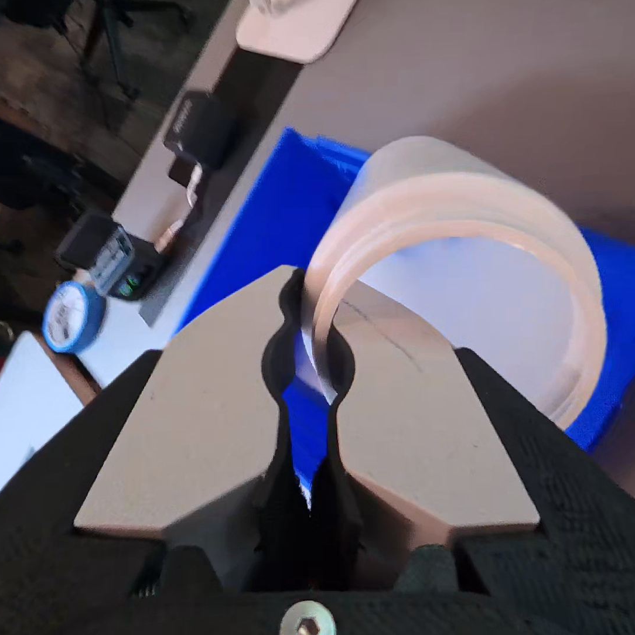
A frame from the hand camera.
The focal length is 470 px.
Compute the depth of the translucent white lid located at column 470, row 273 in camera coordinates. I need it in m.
I'd estimate 0.145 m.

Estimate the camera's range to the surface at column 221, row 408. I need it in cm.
The surface at column 221, row 408 sits about 8.2 cm away.

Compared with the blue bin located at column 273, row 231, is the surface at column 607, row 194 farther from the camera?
No.

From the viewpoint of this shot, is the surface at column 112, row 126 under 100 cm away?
No.

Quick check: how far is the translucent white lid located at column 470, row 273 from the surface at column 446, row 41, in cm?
Best guess: 39.5 cm.

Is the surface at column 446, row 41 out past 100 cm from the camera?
No.

